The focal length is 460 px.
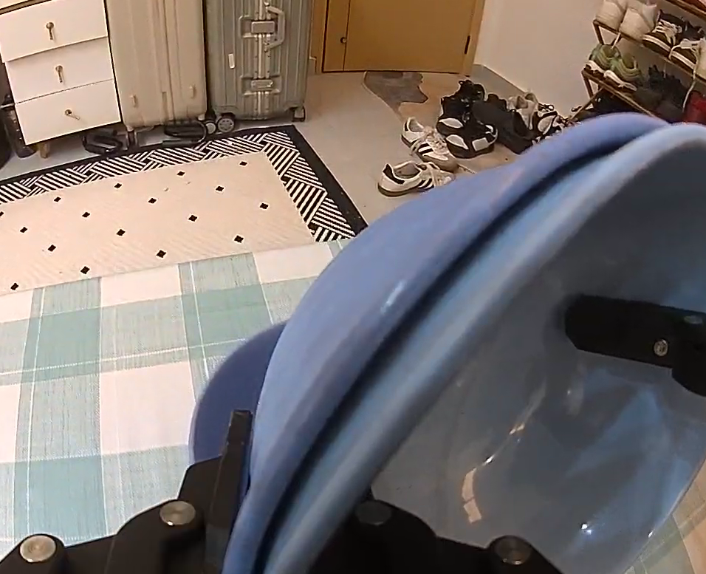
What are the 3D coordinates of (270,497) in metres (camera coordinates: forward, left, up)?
(0.062, 0.012, -0.031)

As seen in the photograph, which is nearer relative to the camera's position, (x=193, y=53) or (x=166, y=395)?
(x=166, y=395)

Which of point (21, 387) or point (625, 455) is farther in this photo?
point (21, 387)

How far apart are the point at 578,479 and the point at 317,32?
2.63 metres

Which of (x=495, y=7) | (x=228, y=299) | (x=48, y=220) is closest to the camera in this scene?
(x=228, y=299)

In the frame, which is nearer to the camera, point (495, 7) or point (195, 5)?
point (195, 5)

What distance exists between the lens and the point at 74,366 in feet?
1.41

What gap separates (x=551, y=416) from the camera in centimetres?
16.7

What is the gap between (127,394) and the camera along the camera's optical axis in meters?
0.42

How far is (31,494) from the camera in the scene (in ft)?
1.06

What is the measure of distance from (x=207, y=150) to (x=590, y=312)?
1826 mm

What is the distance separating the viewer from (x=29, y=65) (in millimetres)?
1263

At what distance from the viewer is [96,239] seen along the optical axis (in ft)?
4.32

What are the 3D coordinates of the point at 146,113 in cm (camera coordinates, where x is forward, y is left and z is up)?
(166.3, 83.6, 74.3)

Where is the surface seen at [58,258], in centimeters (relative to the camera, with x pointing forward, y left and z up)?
(124.0, 93.8, 10.1)

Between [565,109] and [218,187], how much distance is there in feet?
6.50

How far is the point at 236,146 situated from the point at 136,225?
1.992ft

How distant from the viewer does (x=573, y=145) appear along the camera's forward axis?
0.07 metres

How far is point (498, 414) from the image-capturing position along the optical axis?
165 millimetres

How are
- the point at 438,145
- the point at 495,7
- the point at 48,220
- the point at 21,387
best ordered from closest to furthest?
1. the point at 21,387
2. the point at 48,220
3. the point at 438,145
4. the point at 495,7

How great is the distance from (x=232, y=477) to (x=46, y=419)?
428mm

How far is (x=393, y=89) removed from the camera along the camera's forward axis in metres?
2.45

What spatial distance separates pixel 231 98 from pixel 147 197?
0.61 m
